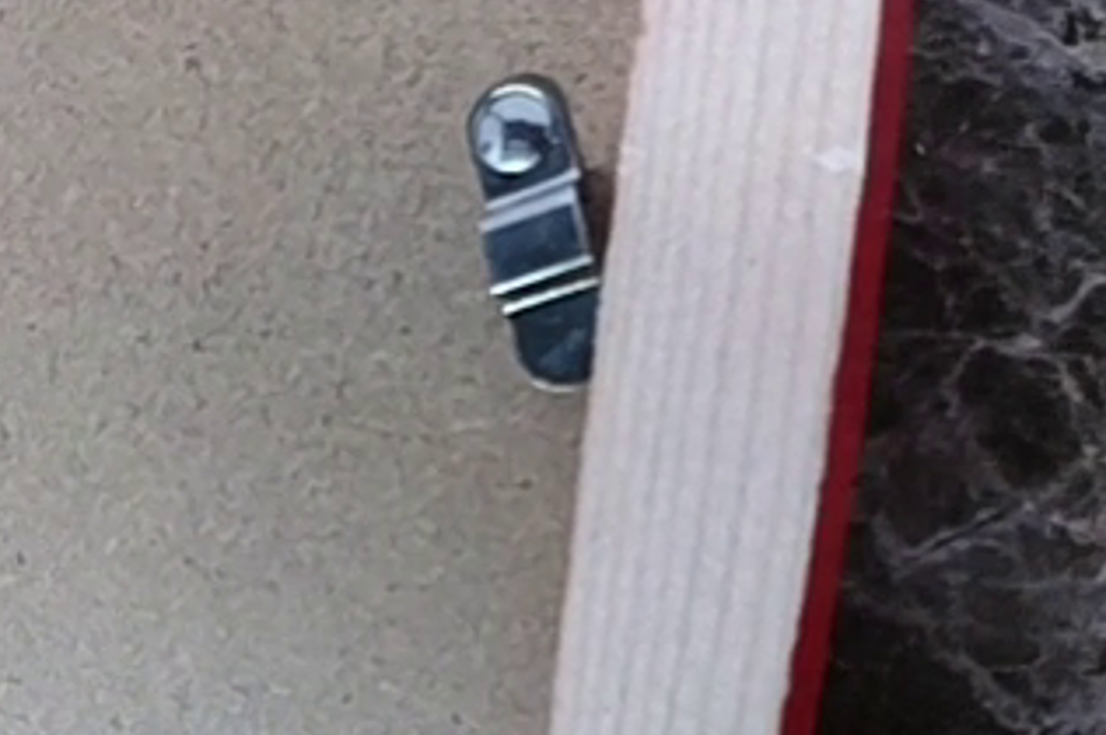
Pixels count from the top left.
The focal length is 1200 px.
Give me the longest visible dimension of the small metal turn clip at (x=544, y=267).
Approximately 24 millimeters
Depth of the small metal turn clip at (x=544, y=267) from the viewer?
Approximately 87 millimeters
